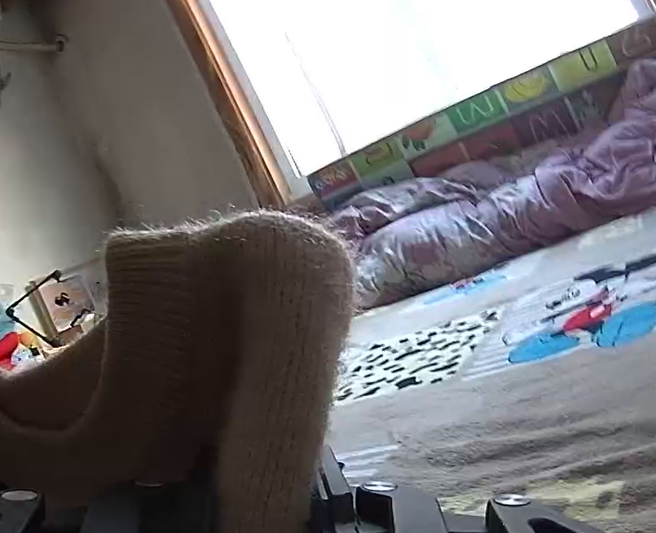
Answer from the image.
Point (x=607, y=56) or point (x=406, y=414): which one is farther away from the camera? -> point (x=607, y=56)
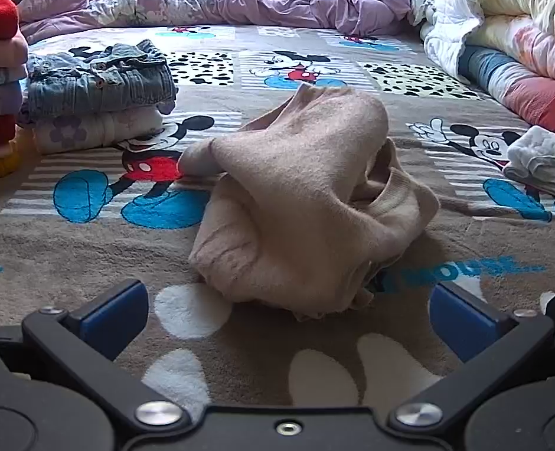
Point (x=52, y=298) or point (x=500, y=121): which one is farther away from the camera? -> point (x=500, y=121)
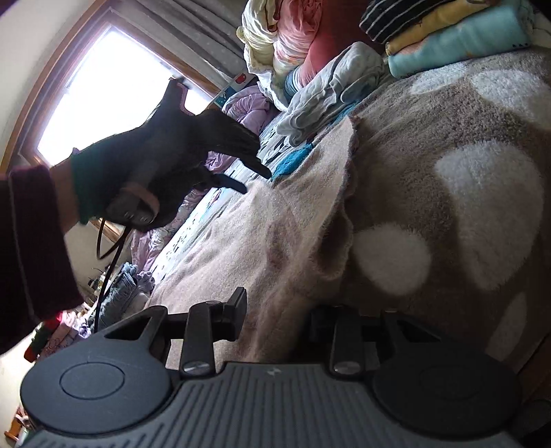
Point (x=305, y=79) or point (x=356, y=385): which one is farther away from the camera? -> point (x=305, y=79)
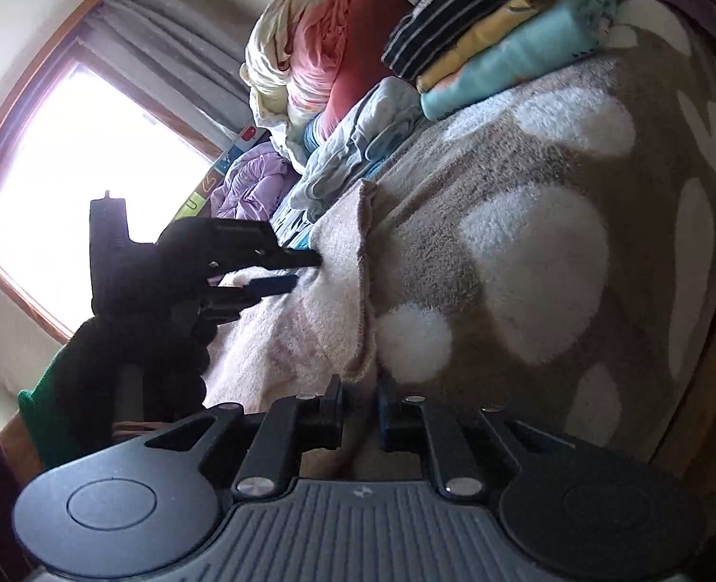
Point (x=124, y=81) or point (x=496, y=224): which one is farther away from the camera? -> point (x=124, y=81)
